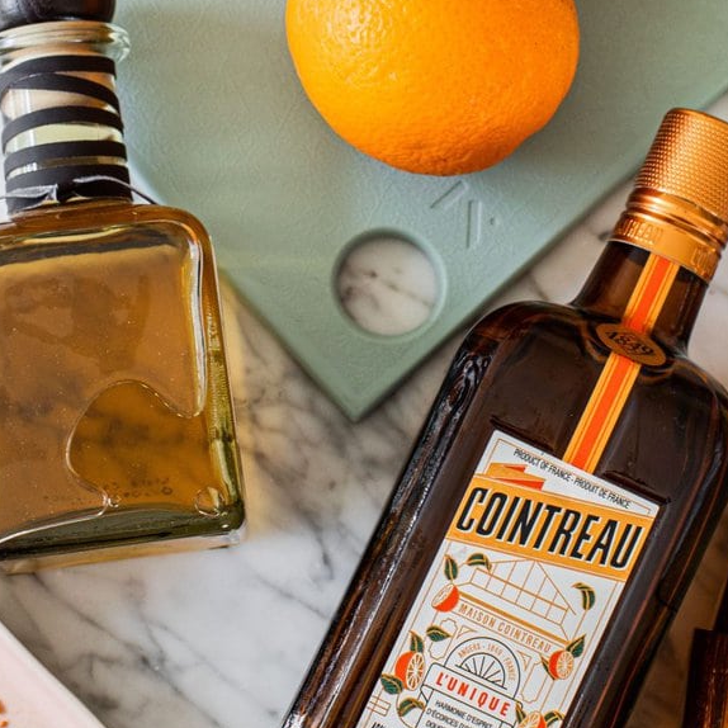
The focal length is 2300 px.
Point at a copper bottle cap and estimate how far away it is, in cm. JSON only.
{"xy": [690, 189], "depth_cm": 64.4}
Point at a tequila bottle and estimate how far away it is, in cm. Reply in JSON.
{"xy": [81, 306], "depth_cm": 65.7}
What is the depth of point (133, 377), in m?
0.660
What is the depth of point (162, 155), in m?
0.713
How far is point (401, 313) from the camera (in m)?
0.718
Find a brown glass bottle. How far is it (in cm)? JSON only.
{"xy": [537, 542], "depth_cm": 64.0}
